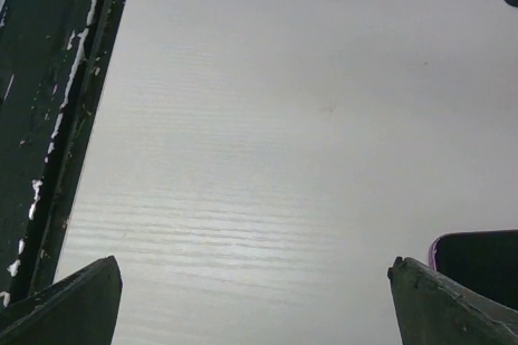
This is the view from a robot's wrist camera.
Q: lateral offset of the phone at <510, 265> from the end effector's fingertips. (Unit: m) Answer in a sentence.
Taken left-right from the claw, the phone at <510, 265> is located 0.131 m right.
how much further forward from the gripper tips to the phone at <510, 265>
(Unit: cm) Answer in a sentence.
The along-axis distance from the fingertips to the phone at <510, 265> works out to 5.5 cm.
